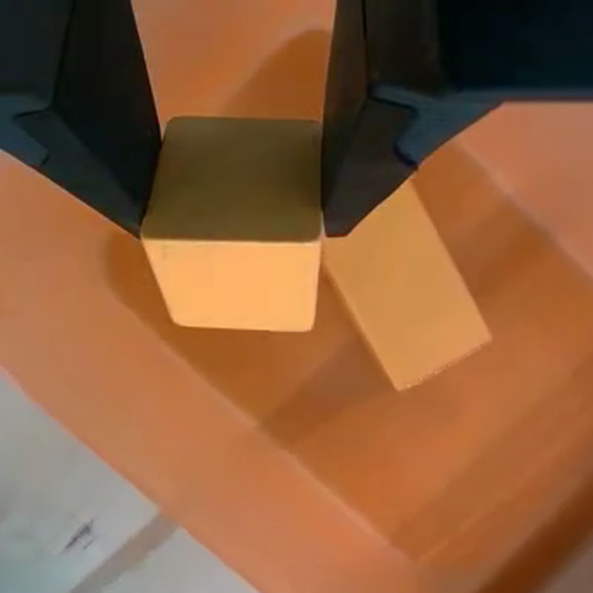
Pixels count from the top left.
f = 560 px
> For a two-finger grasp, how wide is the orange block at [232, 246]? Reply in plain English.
The real-world width of the orange block at [232, 246] is close to 2.9 cm.
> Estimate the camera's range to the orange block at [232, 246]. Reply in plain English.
The distance from the camera to the orange block at [232, 246] comes out to 9.0 cm.
